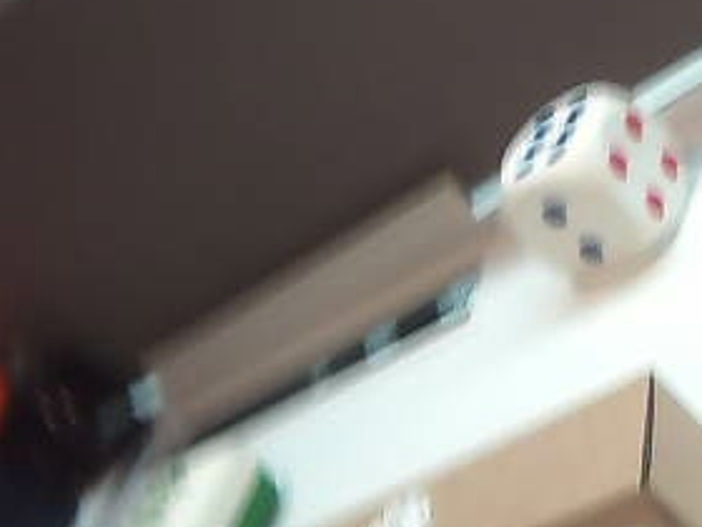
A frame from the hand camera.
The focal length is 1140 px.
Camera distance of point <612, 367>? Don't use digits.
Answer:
Twenty-three inches
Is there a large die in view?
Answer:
Yes
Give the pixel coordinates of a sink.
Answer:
Not in the image
